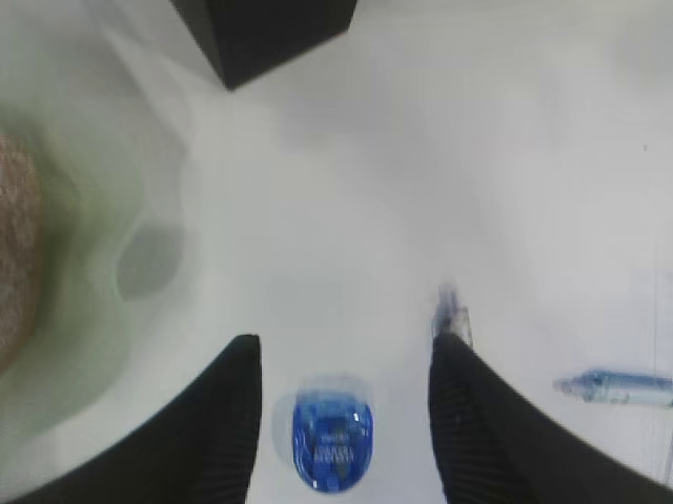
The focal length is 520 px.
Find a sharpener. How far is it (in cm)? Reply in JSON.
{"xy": [334, 441], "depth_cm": 22.6}
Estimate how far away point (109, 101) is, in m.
0.242
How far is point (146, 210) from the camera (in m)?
0.241
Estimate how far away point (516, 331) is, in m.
0.260
